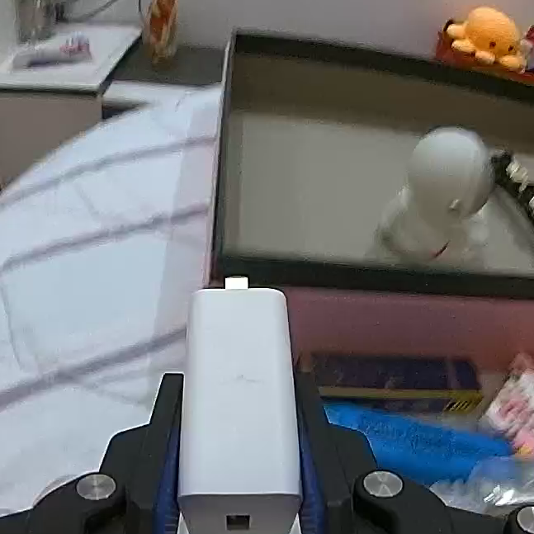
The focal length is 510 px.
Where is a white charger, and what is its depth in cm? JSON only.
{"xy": [237, 416], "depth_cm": 9.4}
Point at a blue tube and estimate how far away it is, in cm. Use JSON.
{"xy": [430, 454], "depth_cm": 16.6}
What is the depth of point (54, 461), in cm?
16.2
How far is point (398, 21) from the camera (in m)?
1.204
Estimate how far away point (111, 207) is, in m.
0.268
